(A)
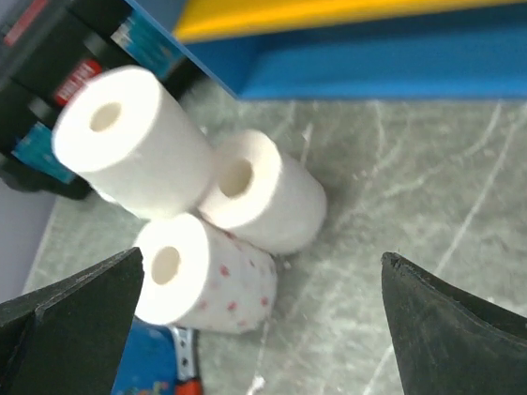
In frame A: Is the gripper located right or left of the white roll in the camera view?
right
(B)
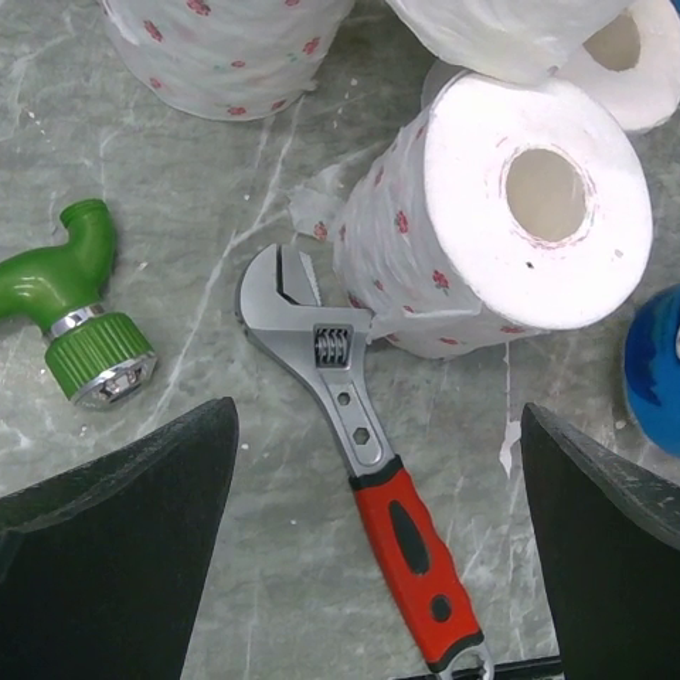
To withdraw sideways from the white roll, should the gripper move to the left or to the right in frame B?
left
